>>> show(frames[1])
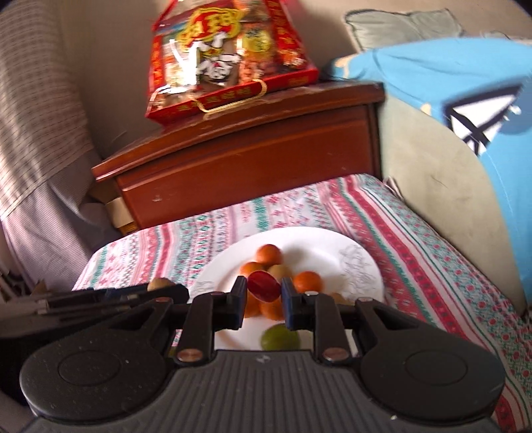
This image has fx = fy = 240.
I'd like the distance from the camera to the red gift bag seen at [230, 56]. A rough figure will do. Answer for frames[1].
0.43 m
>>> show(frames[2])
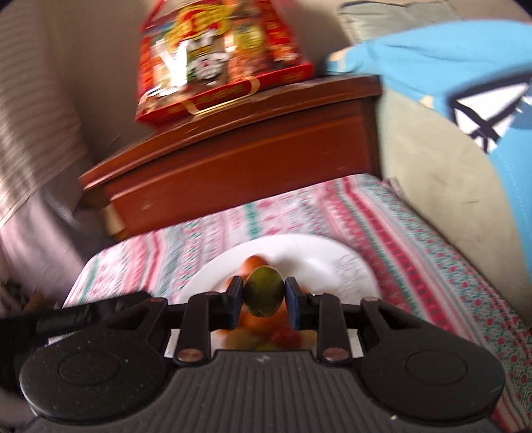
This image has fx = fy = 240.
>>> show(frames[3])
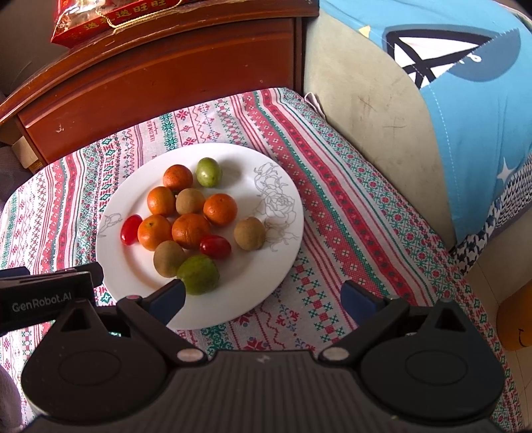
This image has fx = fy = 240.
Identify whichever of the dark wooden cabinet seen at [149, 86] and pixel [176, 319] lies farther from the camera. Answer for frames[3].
the dark wooden cabinet seen at [149, 86]
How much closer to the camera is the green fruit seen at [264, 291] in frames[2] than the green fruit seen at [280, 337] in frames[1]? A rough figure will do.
0.04 m
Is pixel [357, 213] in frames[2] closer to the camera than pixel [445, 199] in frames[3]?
no
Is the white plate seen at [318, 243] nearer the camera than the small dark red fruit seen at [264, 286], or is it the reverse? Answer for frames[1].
the small dark red fruit
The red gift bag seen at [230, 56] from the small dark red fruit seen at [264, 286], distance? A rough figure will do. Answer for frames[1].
0.50 m
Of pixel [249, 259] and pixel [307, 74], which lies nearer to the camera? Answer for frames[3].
pixel [249, 259]
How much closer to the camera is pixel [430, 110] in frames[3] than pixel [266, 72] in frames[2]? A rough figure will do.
0.28 m
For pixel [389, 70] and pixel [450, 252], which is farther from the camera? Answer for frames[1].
pixel [389, 70]
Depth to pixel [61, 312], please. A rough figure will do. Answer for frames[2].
0.10 m
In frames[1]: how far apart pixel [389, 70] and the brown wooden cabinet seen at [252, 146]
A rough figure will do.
0.24 m
